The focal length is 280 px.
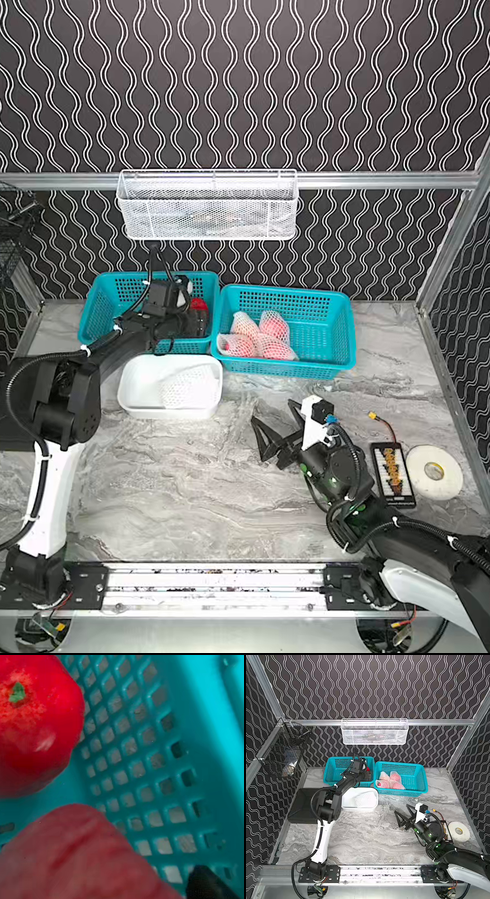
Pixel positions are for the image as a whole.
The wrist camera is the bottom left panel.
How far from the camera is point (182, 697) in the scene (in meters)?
0.101

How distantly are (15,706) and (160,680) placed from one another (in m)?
0.059

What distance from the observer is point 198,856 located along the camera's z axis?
4.51 inches

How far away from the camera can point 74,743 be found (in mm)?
130

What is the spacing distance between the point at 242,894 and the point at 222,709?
0.054 metres

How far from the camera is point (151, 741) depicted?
12.1 centimetres

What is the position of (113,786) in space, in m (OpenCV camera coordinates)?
(-0.005, 0.004, 0.151)

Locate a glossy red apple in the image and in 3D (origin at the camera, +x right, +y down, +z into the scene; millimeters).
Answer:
(11, 717), at (-45, -23, 109)

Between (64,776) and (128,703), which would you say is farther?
(64,776)

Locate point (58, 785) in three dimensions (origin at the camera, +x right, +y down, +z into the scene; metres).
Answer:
(-0.040, 0.004, 0.174)

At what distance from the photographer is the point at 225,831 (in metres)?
0.101

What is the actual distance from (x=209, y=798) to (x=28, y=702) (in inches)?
2.99

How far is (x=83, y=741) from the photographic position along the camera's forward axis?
0.545 ft

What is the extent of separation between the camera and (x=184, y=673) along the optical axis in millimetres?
98

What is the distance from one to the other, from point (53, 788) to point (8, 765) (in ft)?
0.196

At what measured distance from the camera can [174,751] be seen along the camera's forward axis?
118 mm

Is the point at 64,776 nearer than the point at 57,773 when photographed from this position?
No

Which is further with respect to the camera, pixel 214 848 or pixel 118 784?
pixel 118 784
